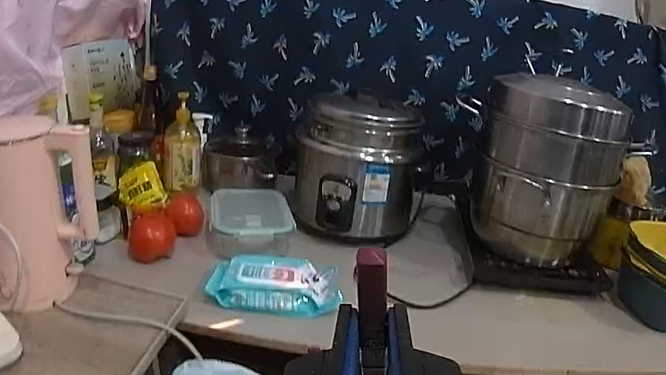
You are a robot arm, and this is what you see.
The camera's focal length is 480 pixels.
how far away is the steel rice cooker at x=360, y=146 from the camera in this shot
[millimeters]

roughly 857 mm

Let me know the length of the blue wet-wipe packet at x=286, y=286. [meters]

roughly 0.201 m

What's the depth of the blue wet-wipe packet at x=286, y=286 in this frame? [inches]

roughly 26.8 in

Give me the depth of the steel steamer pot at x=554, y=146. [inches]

roughly 29.2 in

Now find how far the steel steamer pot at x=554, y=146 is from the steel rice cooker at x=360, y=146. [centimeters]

roughly 34.0 cm

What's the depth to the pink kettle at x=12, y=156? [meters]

roughly 0.453 m

